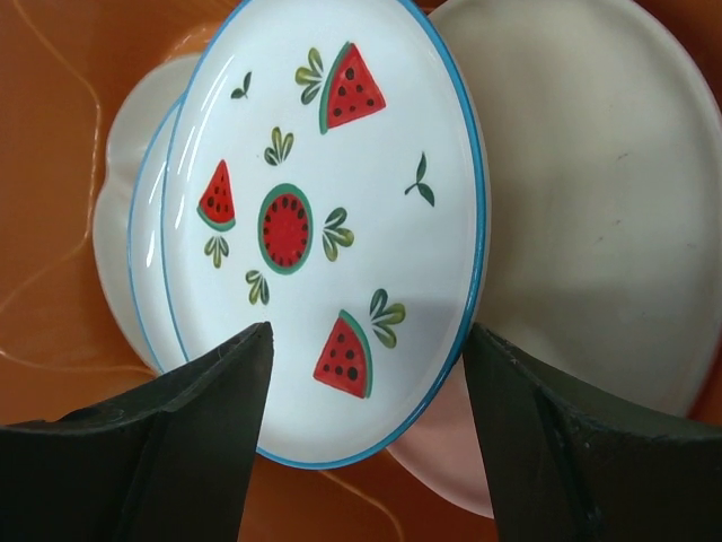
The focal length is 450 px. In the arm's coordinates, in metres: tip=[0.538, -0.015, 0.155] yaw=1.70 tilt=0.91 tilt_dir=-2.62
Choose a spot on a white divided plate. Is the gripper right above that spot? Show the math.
White divided plate: pixel (151, 96)
Where the gripper would land: (387, 323)
Gap right in the picture ≈ -0.192 m
Gap up in the picture ≈ 0.128 m
Picture right, in the arm's axes = (cos(yaw), sin(yaw)) = (cos(1.70), sin(1.70)) = (-0.129, 0.992)
Picture up, in the arm's axes = (-sin(yaw), cos(yaw)) = (-0.992, -0.129)
Move = gap right × picture right + gap up × picture up = -0.192 × (-0.129, 0.992) + 0.128 × (-0.992, -0.129) = (-0.102, -0.207) m
New position = tip + move = (0.538, -0.015) + (-0.102, -0.207) = (0.436, -0.222) m
Length of the move = √((-0.102)² + (-0.207)²) = 0.231 m
Lined up (within 0.02 m)? 0.231 ≥ 0.02, so no
